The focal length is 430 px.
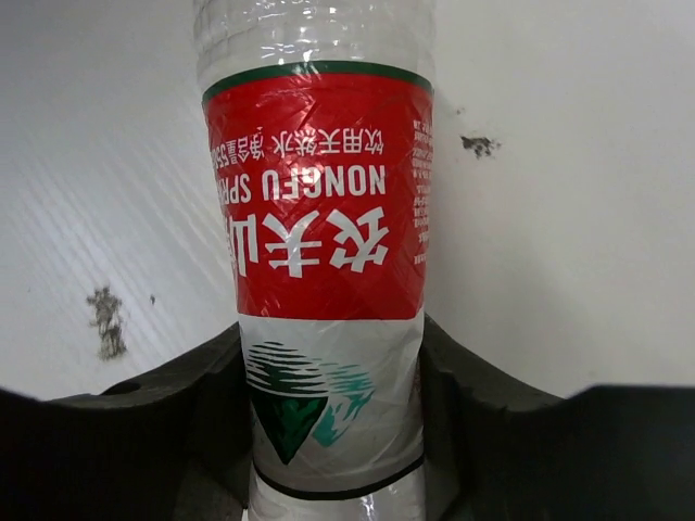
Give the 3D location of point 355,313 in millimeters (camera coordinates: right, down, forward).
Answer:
(0, 12, 93)

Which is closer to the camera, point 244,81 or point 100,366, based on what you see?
point 244,81

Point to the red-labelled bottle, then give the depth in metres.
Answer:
[316,217], 0.089 metres

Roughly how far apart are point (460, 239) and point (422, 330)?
7.2cm

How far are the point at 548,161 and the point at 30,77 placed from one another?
213 mm

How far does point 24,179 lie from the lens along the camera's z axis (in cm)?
17.5

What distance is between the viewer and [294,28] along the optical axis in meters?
0.086

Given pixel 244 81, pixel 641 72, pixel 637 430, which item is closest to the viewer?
pixel 637 430

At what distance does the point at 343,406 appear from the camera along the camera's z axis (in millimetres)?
95

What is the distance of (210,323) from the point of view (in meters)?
0.174

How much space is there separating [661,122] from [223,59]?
0.551 ft

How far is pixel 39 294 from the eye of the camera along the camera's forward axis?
0.578 ft

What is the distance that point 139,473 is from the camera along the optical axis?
5.9 centimetres

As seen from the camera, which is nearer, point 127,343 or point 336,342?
point 336,342

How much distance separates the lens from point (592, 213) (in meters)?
0.169

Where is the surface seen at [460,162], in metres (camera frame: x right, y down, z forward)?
(0.041, -0.038, 0.170)

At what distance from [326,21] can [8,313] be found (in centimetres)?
18.2

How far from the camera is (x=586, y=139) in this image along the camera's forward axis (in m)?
0.168
